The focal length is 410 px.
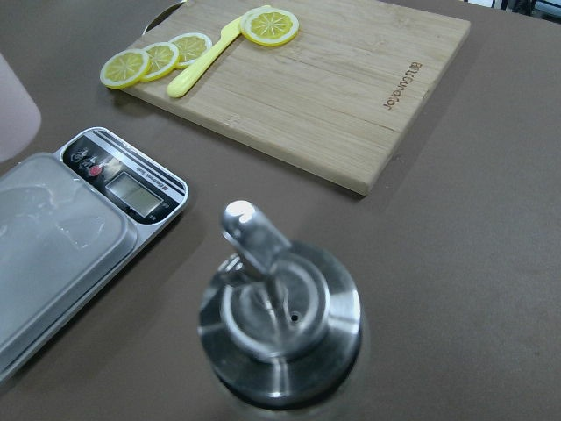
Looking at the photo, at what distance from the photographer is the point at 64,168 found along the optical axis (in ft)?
1.142

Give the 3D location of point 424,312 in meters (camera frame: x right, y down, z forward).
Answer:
(0.100, 0.072, 0.282)

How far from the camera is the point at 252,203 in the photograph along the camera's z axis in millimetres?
349

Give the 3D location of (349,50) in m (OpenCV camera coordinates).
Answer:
(0.070, -0.163, 0.416)

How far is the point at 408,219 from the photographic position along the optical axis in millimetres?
322

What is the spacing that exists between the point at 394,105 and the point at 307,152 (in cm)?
9.3

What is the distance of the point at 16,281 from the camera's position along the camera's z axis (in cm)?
28.8

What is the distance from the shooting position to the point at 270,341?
116 millimetres

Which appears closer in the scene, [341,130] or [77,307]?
[77,307]

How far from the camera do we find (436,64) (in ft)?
1.278

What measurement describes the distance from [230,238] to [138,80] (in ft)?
1.269

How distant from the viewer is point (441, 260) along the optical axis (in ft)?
0.987

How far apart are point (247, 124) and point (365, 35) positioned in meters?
0.165

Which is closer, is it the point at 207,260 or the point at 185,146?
the point at 207,260

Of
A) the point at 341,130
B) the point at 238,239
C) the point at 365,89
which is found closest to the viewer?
the point at 238,239

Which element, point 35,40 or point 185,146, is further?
point 35,40

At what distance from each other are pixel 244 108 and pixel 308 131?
71mm

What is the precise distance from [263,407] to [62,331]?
24.5 cm

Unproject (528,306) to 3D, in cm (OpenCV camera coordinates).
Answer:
(16.8, 6.6, 27.6)

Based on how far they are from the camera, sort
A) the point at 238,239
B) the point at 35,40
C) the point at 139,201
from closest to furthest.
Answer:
1. the point at 238,239
2. the point at 139,201
3. the point at 35,40

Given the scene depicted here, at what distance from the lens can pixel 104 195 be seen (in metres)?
0.346

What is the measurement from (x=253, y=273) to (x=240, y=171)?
0.913ft

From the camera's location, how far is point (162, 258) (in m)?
0.330
